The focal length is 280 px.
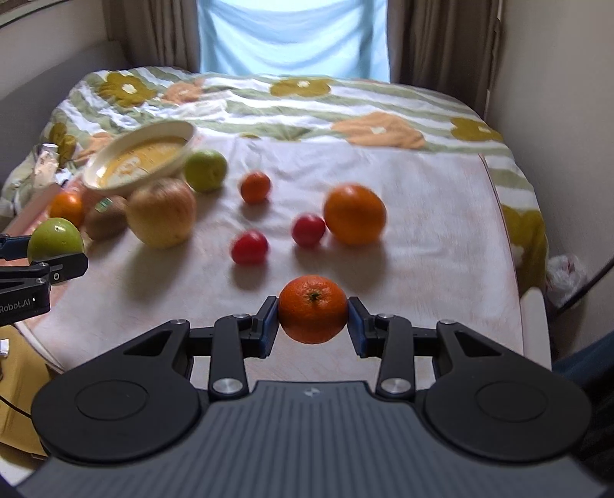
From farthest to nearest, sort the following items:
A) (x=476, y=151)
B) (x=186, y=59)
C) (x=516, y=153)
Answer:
(x=186, y=59) > (x=516, y=153) > (x=476, y=151)

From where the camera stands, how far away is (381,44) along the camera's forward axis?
1291 mm

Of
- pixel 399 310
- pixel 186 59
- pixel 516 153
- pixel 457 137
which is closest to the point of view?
pixel 399 310

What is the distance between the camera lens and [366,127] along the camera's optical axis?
0.836m

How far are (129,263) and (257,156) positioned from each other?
0.223m

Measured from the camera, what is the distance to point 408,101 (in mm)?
1006

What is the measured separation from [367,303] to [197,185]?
0.231 meters

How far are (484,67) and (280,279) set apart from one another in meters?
1.449

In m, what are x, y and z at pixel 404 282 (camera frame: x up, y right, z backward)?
(-0.041, 0.083, -0.240)

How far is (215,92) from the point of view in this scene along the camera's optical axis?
1.102 meters

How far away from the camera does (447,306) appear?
21.8 centimetres

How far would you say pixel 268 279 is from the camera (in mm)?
246

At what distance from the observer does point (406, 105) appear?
0.979 meters

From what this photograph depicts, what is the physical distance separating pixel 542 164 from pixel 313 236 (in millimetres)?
966

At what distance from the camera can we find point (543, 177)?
724 millimetres

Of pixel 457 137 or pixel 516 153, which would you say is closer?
pixel 457 137

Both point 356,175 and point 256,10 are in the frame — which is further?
point 256,10

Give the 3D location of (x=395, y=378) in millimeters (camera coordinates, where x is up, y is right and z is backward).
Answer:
(-34, 21, -60)

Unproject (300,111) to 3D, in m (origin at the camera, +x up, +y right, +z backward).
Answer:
(0.433, -0.034, -0.931)

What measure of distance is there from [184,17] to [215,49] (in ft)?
1.004

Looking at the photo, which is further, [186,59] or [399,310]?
[186,59]

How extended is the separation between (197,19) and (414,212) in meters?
1.737

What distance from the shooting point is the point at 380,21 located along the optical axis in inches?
46.87
